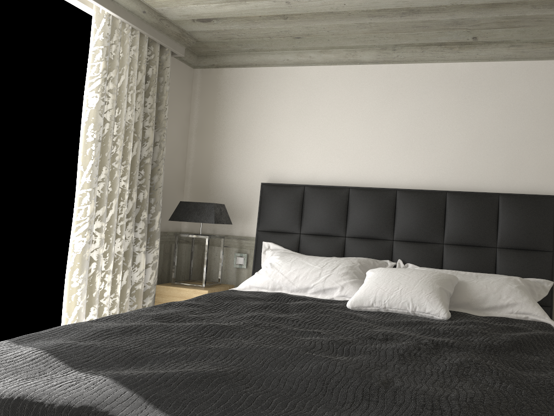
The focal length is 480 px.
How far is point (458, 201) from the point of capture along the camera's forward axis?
358cm

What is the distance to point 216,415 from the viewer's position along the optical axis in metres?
1.31

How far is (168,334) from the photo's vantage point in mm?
2124

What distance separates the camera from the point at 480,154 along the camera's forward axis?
11.9 feet

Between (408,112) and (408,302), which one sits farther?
(408,112)

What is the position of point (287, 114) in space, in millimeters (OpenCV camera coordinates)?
(102, -834, 4314)

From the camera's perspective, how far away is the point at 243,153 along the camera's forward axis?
447 cm

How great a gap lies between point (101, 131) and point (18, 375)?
2228 millimetres

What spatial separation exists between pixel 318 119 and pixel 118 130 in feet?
5.22

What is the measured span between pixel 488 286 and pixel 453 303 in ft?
0.88

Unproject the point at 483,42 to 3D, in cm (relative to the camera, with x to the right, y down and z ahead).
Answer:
(159, -129, 352)

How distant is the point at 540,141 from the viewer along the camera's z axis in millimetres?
3462

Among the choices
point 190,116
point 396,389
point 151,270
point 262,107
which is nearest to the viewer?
point 396,389

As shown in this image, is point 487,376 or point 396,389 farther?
point 487,376

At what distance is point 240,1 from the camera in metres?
3.38

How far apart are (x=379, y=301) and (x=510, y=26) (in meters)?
2.15

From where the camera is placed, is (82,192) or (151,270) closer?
(82,192)

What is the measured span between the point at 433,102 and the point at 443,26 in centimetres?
66

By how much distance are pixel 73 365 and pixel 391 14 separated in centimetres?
284

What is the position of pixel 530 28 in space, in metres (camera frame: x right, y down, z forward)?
(1.80, -1.28, 3.19)

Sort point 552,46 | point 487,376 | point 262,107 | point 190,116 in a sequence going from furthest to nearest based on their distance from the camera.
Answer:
1. point 190,116
2. point 262,107
3. point 552,46
4. point 487,376

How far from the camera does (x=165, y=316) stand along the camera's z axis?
2476 mm

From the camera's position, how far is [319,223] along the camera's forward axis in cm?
399
